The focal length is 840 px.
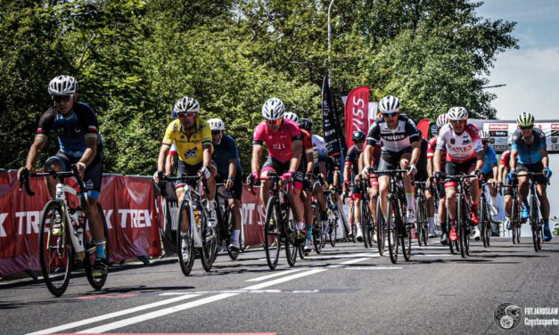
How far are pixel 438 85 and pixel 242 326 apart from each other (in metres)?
46.4

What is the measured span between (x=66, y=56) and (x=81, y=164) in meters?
14.3

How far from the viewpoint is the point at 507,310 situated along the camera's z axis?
21.4ft

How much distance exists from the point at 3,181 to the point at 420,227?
793cm

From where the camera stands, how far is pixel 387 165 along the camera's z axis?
1262 centimetres

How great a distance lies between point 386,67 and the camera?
51969 millimetres

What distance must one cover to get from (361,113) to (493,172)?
33.1 ft

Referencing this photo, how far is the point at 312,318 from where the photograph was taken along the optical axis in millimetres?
6414

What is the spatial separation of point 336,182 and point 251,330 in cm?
1322

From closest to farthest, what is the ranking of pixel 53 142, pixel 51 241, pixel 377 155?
pixel 51 241
pixel 377 155
pixel 53 142

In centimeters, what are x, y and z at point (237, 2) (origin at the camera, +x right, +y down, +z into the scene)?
(-241, -952, 4819)

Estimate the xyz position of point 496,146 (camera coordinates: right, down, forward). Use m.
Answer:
(11.02, -1.07, 42.59)

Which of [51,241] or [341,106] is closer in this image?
[51,241]

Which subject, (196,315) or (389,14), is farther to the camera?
(389,14)

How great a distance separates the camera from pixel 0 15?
20844 millimetres

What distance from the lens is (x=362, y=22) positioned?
57844 mm

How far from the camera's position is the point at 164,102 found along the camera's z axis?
3195 cm

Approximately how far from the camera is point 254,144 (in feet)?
39.0

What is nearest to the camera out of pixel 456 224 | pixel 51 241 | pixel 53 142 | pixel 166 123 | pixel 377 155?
pixel 51 241

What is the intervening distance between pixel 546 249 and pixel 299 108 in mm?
23810

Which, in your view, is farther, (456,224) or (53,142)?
(53,142)

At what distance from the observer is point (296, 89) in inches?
1507

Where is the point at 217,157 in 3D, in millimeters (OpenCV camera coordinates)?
(-1006, -165, 13492)
